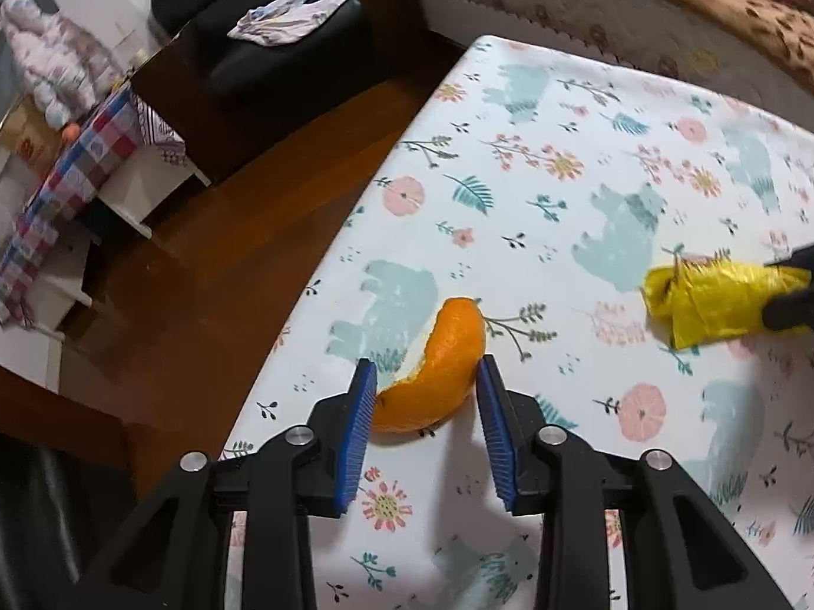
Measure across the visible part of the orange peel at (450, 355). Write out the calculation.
True size ≈ 5.1 cm
Edge pixels: (395, 433), (482, 313)
Size in the image = √((482 − 395)² + (433 − 313)²) = 148 px
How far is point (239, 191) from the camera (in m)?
1.075
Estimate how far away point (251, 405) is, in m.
0.134
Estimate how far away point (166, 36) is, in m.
0.974
